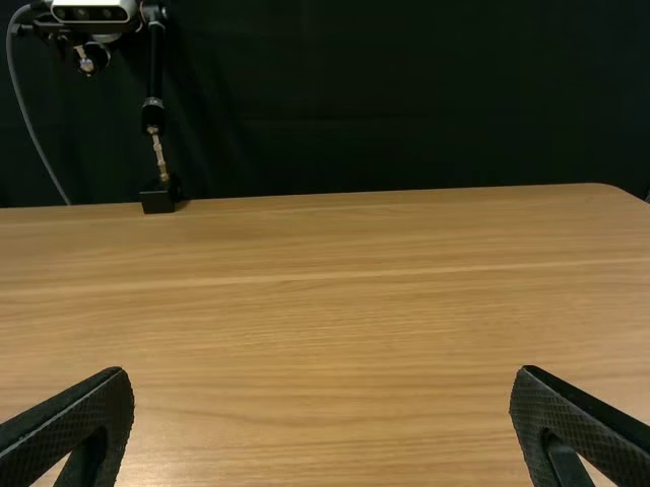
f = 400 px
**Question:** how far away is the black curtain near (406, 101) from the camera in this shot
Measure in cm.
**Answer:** The depth is 67.7cm.

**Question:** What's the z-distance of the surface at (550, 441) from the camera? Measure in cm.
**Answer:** I'd estimate 8.1cm.

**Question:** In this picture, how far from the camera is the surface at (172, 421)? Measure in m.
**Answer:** Roughly 0.275m.

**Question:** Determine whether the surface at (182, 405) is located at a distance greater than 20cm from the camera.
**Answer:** yes

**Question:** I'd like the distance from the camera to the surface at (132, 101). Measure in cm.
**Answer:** Approximately 64.8cm.

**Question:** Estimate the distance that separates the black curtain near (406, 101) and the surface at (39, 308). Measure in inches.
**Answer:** Approximately 23.8in.

